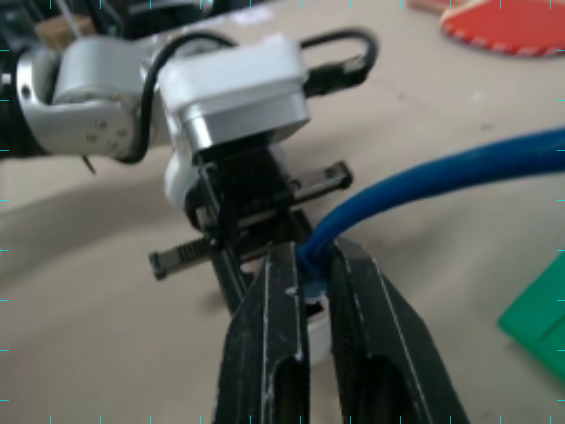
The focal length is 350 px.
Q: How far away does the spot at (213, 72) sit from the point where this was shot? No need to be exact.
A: 11 centimeters
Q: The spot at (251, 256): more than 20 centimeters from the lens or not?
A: nope
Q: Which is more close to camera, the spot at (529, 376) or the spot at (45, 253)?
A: the spot at (529, 376)
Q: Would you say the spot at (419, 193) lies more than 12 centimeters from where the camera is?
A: nope
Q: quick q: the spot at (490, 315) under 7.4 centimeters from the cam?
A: nope
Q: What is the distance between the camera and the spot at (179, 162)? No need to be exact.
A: 15 centimeters
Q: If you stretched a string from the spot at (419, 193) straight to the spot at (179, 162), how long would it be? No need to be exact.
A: 12 centimeters
